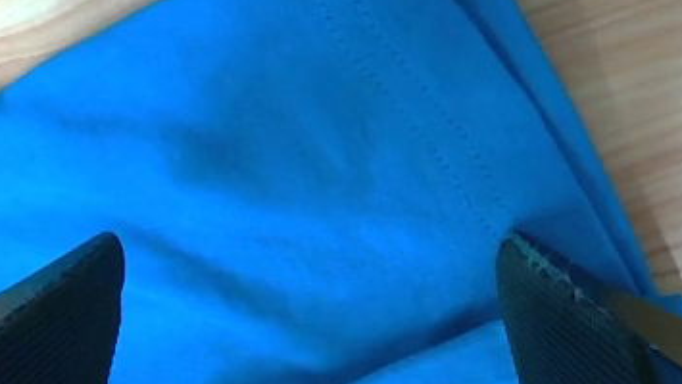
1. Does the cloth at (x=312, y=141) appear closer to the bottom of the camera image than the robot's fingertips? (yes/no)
No
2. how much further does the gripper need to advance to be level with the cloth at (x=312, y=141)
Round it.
2 cm
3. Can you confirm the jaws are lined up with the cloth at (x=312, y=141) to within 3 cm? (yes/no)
Yes
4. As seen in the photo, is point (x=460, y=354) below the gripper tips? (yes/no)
Yes
